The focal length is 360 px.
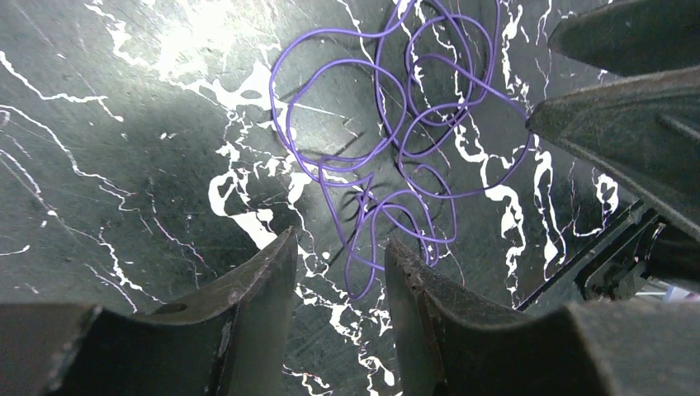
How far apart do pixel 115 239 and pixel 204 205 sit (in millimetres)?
41

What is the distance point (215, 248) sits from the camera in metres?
0.177

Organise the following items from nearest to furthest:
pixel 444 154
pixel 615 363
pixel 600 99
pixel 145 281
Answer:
pixel 615 363 → pixel 600 99 → pixel 145 281 → pixel 444 154

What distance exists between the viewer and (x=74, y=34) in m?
0.136

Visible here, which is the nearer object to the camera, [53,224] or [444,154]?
[53,224]

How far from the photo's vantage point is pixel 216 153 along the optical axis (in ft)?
0.548

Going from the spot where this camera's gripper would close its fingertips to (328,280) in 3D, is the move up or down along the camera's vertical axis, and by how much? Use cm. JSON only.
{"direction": "down", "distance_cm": 2.8}

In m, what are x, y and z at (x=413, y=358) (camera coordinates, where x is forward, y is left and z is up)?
(0.083, -0.016, -0.037)

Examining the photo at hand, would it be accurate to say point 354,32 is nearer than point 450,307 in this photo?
No

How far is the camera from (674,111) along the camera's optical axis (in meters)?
0.102

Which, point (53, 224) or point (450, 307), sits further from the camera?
point (53, 224)

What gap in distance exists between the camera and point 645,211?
33.7cm

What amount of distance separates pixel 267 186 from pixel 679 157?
159mm

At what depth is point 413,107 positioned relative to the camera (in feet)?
0.670

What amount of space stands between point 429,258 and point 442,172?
57mm

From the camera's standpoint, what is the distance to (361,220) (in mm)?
207

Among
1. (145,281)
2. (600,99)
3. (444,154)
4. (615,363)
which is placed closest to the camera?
(615,363)

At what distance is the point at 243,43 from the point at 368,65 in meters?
0.064

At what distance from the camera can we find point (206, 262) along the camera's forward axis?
17.7 cm

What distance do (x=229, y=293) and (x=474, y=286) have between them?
0.714 feet

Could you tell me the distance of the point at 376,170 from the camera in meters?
0.204

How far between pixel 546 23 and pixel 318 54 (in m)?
0.161

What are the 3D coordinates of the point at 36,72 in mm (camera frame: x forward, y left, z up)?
(134, 117, 49)

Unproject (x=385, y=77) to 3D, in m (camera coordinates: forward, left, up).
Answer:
(0.193, -0.023, 0.067)

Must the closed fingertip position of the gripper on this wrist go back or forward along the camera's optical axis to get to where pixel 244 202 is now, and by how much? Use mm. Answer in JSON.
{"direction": "forward", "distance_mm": 28}

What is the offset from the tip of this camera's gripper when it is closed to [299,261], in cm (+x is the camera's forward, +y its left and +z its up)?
(4.8, 2.2, -1.6)

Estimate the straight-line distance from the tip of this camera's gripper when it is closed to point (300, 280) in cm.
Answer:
6.2
